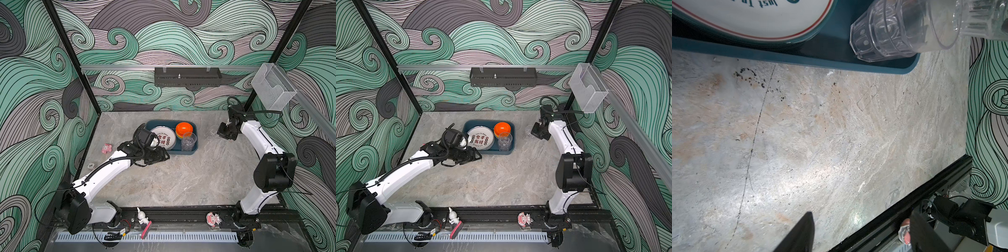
The distance separating the white printed plate at <737, 7> from the fingertips is 20.9cm.
